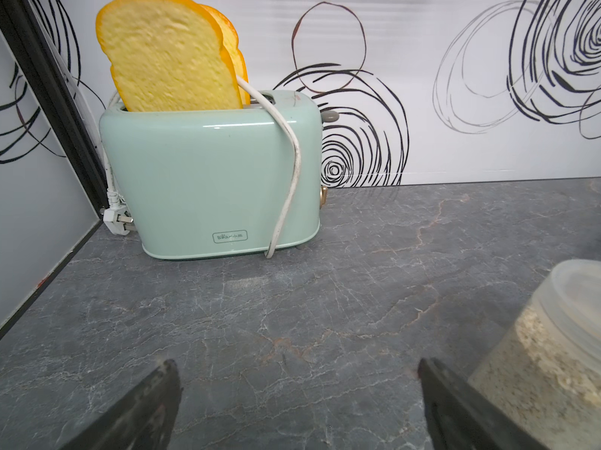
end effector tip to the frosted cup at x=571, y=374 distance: 5.4 in
